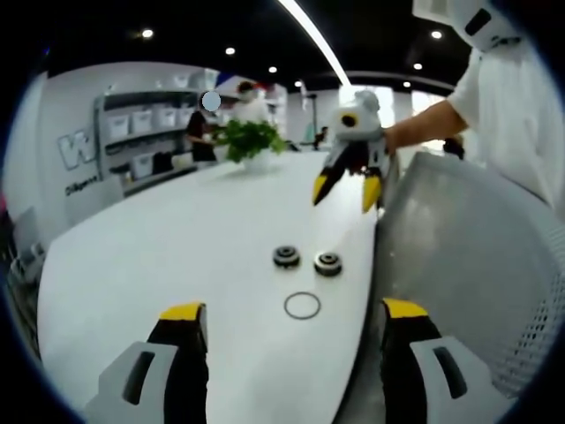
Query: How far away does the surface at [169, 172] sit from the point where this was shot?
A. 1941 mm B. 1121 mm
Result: A
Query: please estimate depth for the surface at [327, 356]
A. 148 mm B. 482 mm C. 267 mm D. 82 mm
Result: A
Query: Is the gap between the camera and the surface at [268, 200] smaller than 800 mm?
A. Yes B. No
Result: A
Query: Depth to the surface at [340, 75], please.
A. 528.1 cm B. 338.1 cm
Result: B
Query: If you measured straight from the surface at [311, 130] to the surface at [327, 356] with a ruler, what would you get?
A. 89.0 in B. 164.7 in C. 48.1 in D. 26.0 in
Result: A
